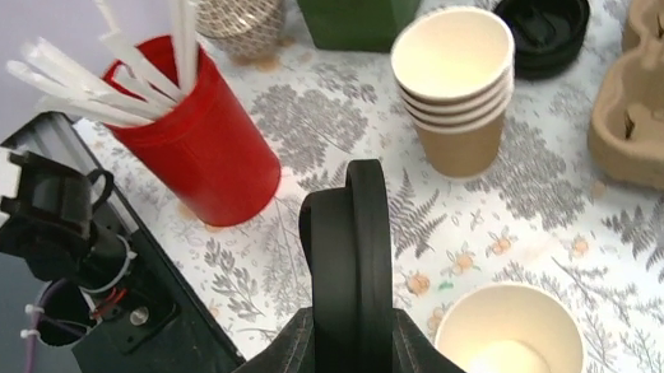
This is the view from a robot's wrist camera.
How far away does the cup at <453, 54> sit from the point where this was shot? Reply in plain English. The estimated depth of the cup at <453, 54> from the camera is 380 millimeters.
Grasp planning: width of the cup at <453, 54>? Reply in plain English. The cup at <453, 54> has a width of 87 millimeters.
